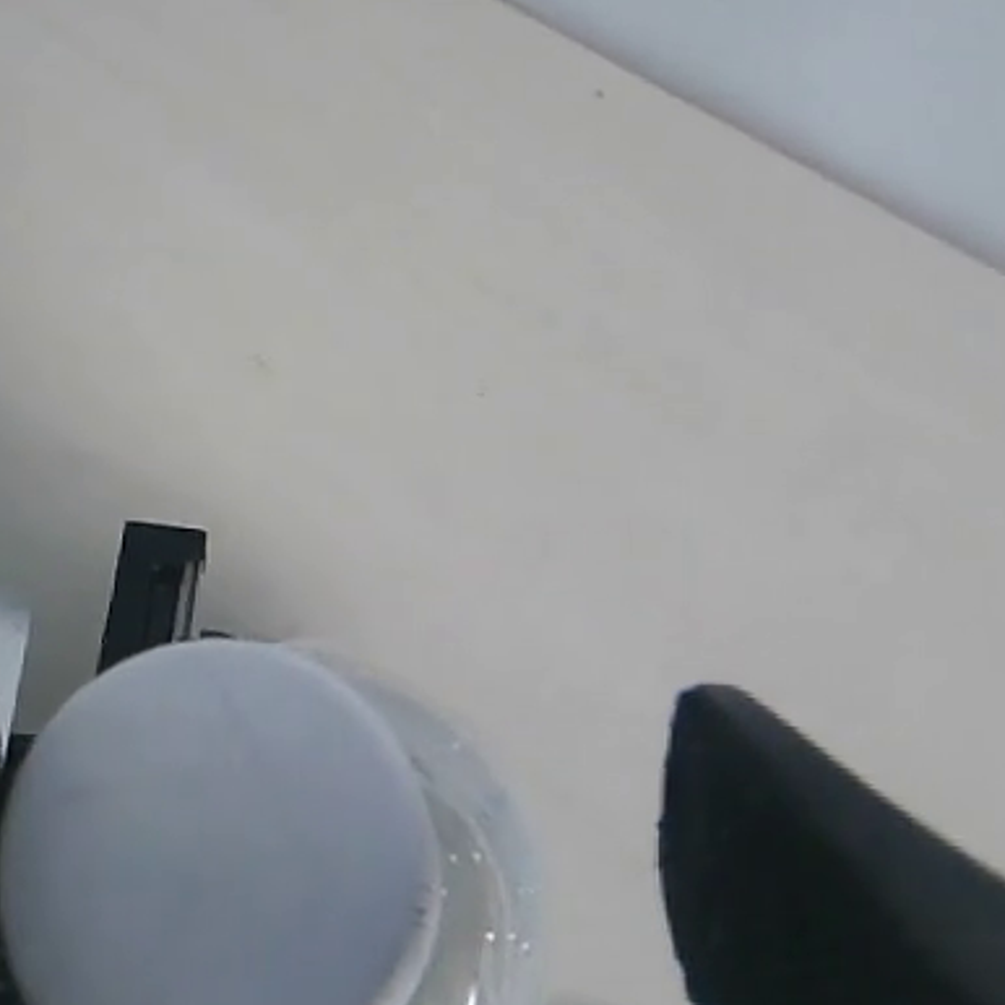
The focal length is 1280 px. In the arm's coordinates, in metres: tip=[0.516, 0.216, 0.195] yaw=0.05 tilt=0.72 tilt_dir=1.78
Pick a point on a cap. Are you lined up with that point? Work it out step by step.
Cap: pixel (212, 870)
Spot straight below the gripper: (339, 785)
Offset right in the image ≈ -0.008 m
Offset up in the image ≈ -0.008 m
Image right, in the arm's axes = (cos(yaw), sin(yaw)) = (cos(0.05), sin(0.05)) = (0.999, 0.050)
Image up, in the arm's axes = (-sin(yaw), cos(yaw)) = (-0.050, 0.999)
Move = offset right · image right + offset up · image up = -0.008 · (0.999, 0.050) + (-0.008) · (-0.050, 0.999) = (-0.008, -0.008) m
Goal = tip + move = (0.516, 0.216) + (-0.008, -0.008) = (0.508, 0.208) m
Distance to move = √((-0.008)² + (-0.008)²) = 0.011 m
Lined up (within 0.02 m)? 0.011 < 0.02, so yes
